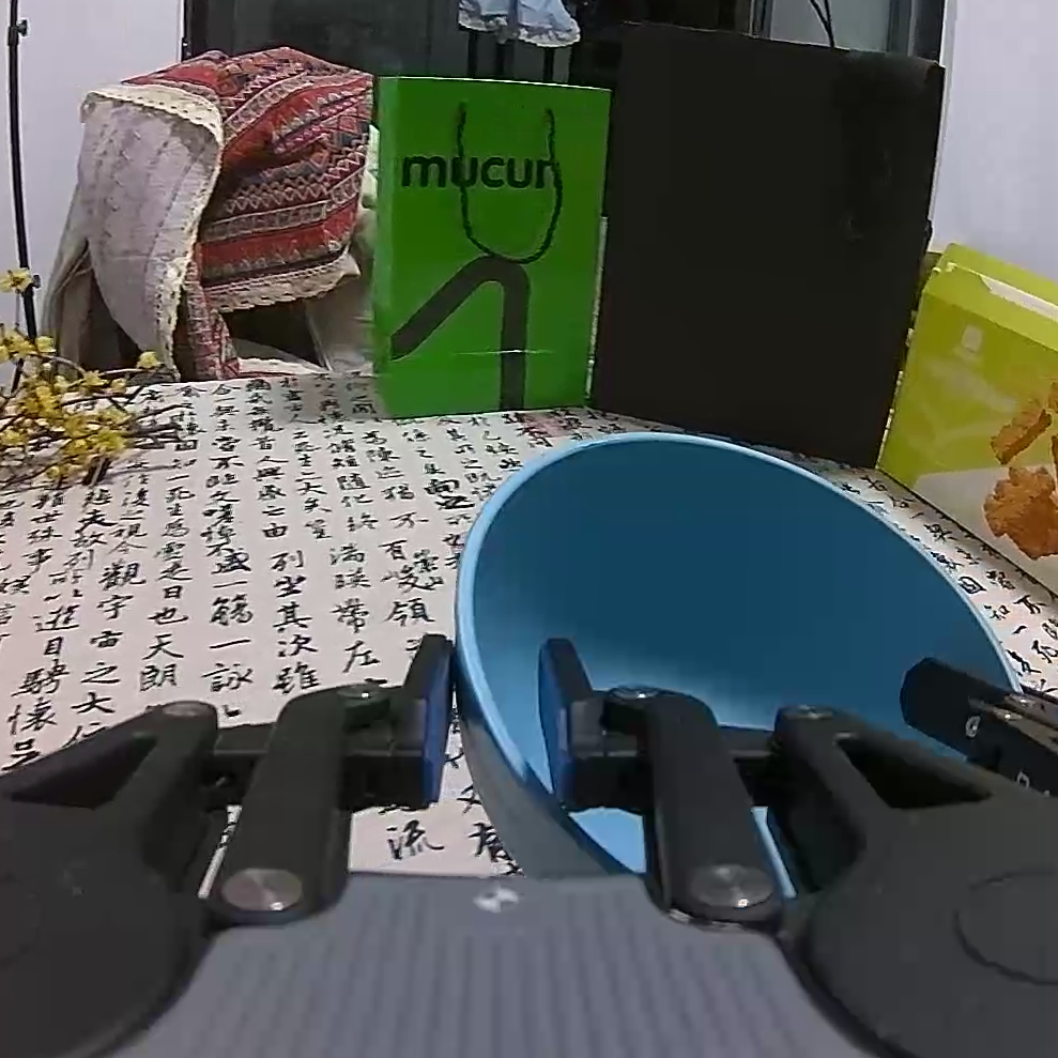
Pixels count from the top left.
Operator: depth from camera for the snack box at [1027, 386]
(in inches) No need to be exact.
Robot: Maybe 19in.
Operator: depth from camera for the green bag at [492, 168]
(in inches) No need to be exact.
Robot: Maybe 24in.
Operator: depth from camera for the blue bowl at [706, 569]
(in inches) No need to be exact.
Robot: Maybe 9in.
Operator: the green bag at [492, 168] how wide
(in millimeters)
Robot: Something like 182mm.
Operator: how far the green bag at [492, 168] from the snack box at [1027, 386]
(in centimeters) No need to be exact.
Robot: About 44cm, straight-line.
